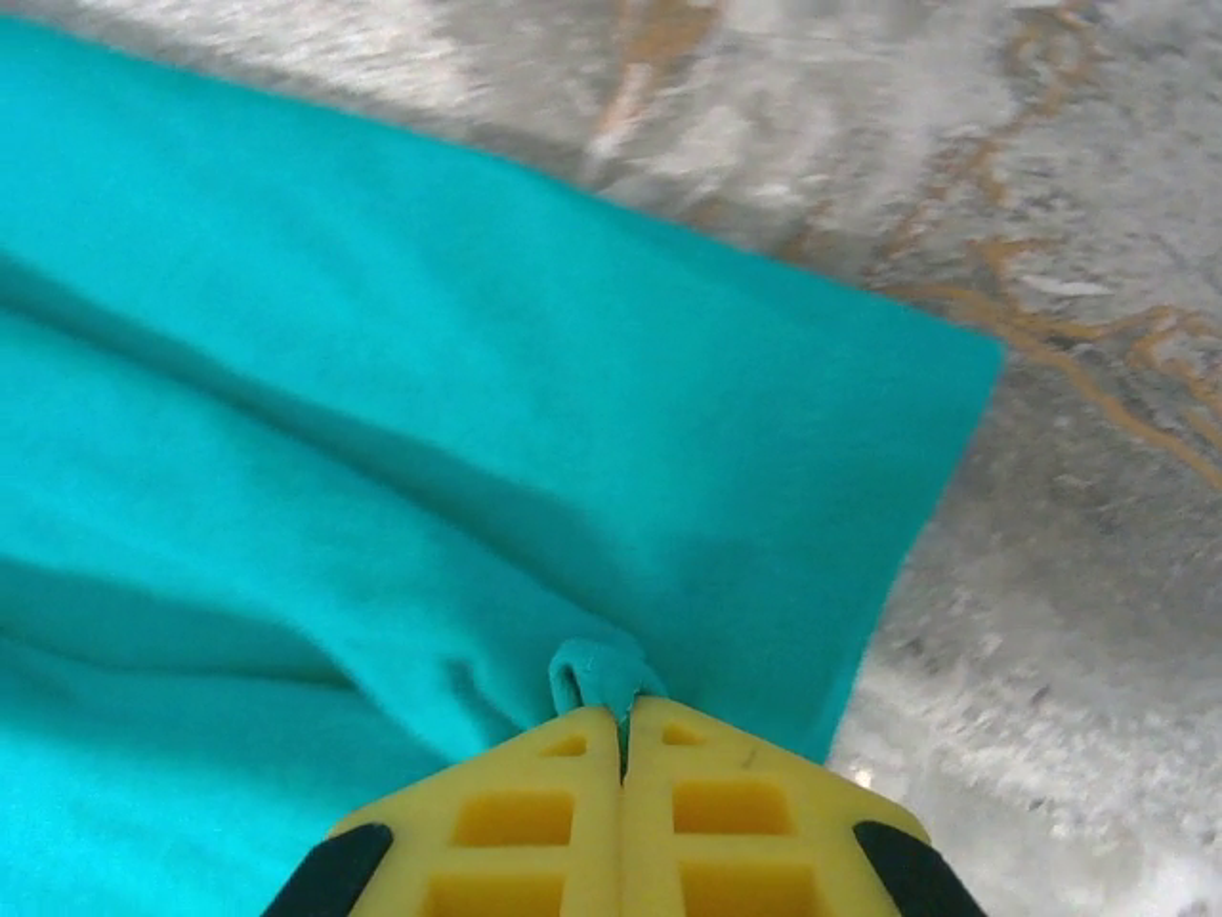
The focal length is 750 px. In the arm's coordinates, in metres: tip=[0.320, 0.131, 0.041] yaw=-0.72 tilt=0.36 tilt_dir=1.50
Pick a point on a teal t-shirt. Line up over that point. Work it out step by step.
Teal t-shirt: at (384, 383)
Going straight down, the gripper lands at: (650, 672)
Error right in the image ~ -0.042 m
Error up in the image ~ 0.044 m
Image right, in the arm's axes = (cos(yaw), sin(yaw)) = (cos(-0.72), sin(-0.72)) = (0.752, -0.659)
Image up, in the arm's axes = (-sin(yaw), cos(yaw)) = (0.659, 0.752)
Move = error right * image right + error up * image up = -0.042 * (0.752, -0.659) + 0.044 * (0.659, 0.752) = (-0.003, 0.061) m
Goal = tip + move = (0.320, 0.131) + (-0.003, 0.061) = (0.317, 0.192) m
Distance to move = sqrt((-0.003)**2 + 0.061**2) = 0.061 m
Lined up before the move (within 0.02 m)? 0.061 >= 0.02, so no
